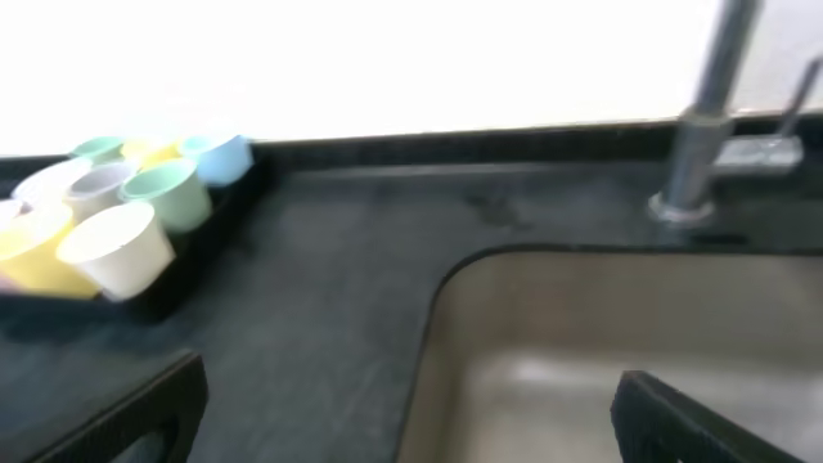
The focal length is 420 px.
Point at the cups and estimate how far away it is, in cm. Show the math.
Position in the image: (118, 245)
Edges: (92, 279), (153, 212)
Apparent size = √((153 − 92)² + (279 − 212)²) = 91 px
Actual size ≈ 7.5 cm
Distance = focal length × actual size / apparent size = 420 × 7.5 / 91 = 34.6 cm
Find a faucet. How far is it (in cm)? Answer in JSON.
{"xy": [702, 129], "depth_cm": 33.2}
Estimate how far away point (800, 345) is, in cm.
32.0
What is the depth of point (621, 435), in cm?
9.5
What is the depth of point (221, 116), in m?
0.547
